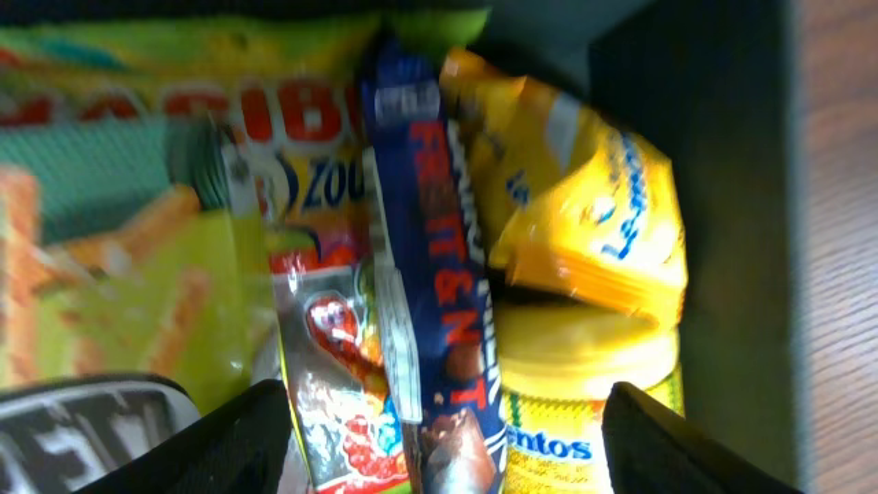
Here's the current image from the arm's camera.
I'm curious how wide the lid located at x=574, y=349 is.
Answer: 23 millimeters
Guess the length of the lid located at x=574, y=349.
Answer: 47 millimeters
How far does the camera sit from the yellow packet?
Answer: 106 millimeters
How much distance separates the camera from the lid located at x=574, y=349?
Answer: 111 millimeters
